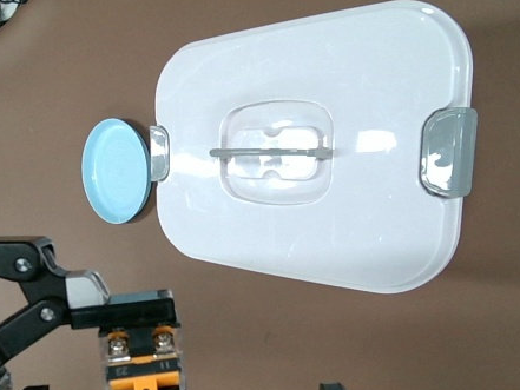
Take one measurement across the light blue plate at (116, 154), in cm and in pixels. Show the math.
Real size ≈ 17.8 cm
Edge pixels: (113, 119), (118, 222)
Size in pixels = √((118 - 113)² + (222 - 119)²) = 103 px
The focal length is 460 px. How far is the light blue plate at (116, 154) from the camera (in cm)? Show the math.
Distance = focal length × real size / size in pixels = 460 × 17.8 / 103 = 79.5 cm
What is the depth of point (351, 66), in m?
0.373
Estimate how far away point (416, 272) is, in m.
0.361
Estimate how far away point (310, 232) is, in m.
0.416
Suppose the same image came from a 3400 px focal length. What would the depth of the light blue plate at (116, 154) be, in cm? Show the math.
Distance = focal length × real size / size in pixels = 3400 × 17.8 / 103 = 587.6 cm
